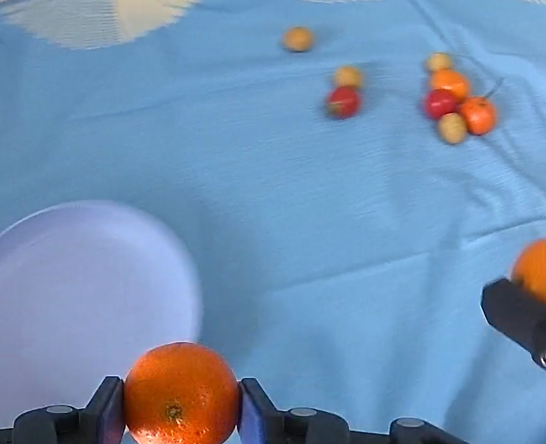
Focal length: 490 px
Camera distance of the round orange at x=181, y=401? Around 12.5 cm
Distance from camera to the spot at x=181, y=417: does it exceed 9 cm? Yes
camera to the spot at x=509, y=381 distance pls Around 33.4 cm
Tell me the distance between the camera and the spot at x=466, y=143. Around 44.8 cm
What's the z-distance of the spot at x=360, y=429 from the camera? Around 31.7 cm
What depth does the camera see the spot at x=135, y=67 at? Around 48.5 cm
Which is nearest the camera out of the spot at x=206, y=390 and the spot at x=434, y=12? The spot at x=206, y=390
what is distance between the round orange at x=181, y=401 and the spot at x=434, y=12 Around 56.9 cm
